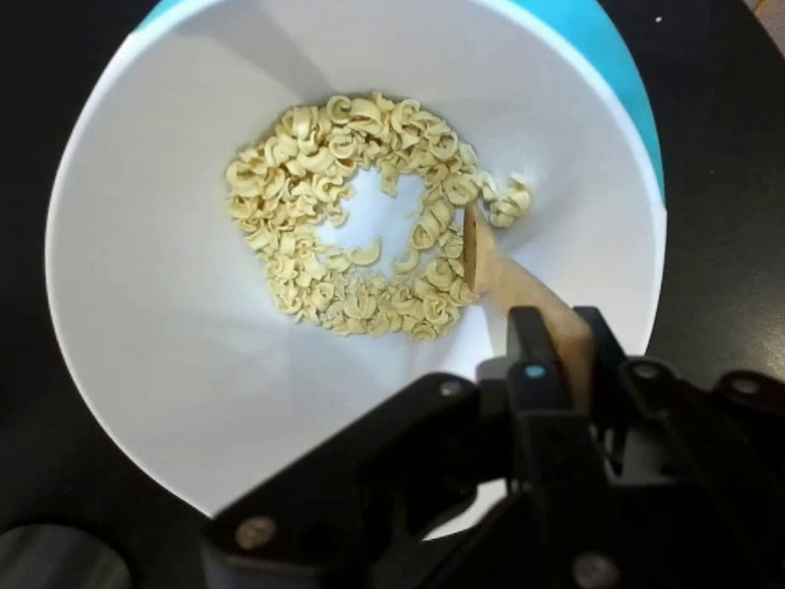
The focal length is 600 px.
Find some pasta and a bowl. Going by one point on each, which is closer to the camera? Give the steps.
Pasta: pixel (310, 164), depth ≈ 39.0 cm
Bowl: pixel (161, 270), depth ≈ 34.9 cm
Comparison: 34.9 < 39.0
Closer: bowl
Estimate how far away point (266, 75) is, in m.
0.330
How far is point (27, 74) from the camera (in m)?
0.395
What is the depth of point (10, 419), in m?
0.497
